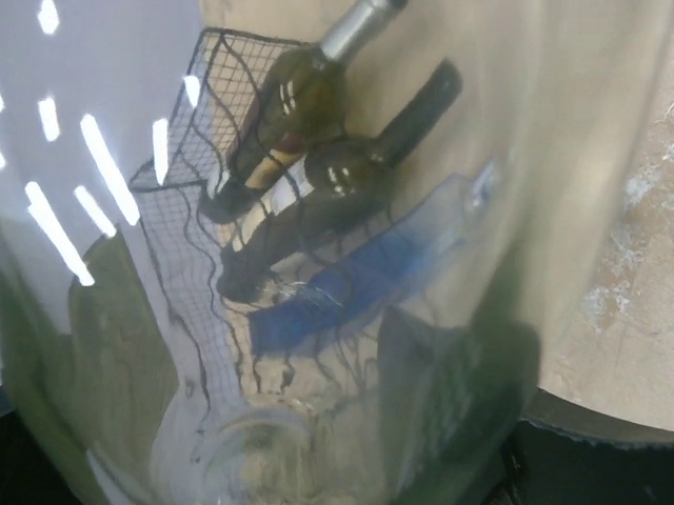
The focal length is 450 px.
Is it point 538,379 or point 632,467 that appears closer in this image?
point 632,467

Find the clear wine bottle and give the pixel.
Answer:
(300,263)

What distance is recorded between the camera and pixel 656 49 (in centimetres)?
26.7

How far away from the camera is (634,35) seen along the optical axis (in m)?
0.27

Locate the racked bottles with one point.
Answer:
(290, 116)

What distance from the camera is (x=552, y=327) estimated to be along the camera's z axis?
0.33m

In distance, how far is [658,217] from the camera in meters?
0.28

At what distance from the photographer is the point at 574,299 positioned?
12.38 inches

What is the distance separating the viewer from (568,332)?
32.0 centimetres

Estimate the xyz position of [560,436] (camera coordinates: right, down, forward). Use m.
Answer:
(0.031, 0.025, 0.065)

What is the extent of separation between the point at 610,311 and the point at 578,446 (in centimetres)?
28.3

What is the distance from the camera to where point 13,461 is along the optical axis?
0.229 feet

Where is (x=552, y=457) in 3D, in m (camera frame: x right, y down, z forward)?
(0.029, 0.028, 0.064)

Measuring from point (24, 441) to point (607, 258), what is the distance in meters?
0.32

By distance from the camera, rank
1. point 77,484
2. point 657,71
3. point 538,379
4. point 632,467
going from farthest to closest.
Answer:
point 538,379
point 657,71
point 77,484
point 632,467

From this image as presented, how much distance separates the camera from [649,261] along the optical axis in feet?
0.93

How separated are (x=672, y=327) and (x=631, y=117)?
4.96 inches

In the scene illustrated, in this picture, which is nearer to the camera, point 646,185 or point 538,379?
point 646,185

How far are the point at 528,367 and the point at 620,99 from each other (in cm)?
18.7
